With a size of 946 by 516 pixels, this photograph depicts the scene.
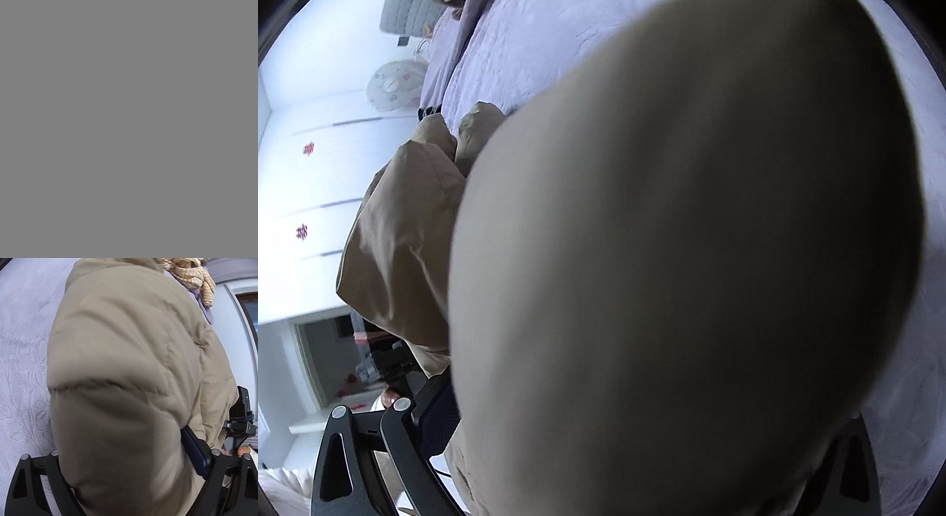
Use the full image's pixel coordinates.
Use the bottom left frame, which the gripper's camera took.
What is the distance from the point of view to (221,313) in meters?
0.61

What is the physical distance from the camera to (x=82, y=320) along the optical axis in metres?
0.07

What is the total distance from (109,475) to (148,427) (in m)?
0.04

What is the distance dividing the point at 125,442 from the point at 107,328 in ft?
0.22

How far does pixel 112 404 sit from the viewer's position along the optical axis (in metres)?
0.06

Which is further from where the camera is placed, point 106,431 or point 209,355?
point 209,355

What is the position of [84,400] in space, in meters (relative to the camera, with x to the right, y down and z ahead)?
(-0.023, 0.006, 0.059)

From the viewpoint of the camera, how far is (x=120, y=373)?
6.3 centimetres

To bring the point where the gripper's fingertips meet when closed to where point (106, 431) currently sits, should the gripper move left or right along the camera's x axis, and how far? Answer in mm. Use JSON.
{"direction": "left", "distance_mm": 18}

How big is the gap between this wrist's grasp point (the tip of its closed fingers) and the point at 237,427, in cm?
19.4

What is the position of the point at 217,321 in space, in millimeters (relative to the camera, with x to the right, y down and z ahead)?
(586, -457, 590)

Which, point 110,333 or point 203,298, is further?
point 203,298

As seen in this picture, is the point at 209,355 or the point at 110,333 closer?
the point at 110,333

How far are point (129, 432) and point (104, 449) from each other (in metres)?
0.02

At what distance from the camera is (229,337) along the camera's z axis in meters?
0.60

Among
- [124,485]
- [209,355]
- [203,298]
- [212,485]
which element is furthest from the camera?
[203,298]

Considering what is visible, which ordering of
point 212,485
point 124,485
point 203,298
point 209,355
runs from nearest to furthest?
point 212,485 → point 124,485 → point 209,355 → point 203,298

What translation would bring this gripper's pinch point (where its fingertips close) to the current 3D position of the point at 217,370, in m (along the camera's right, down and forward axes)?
(0.106, -0.066, 0.000)

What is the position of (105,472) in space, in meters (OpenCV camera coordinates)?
(-0.014, 0.050, 0.059)

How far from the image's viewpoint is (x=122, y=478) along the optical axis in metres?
0.06

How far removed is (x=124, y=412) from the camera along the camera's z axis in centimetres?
6.3

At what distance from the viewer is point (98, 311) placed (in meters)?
0.07

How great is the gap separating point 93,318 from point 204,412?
138mm

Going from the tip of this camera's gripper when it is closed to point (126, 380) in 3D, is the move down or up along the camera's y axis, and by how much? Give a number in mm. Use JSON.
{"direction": "up", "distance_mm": 45}

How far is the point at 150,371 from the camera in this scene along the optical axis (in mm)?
69
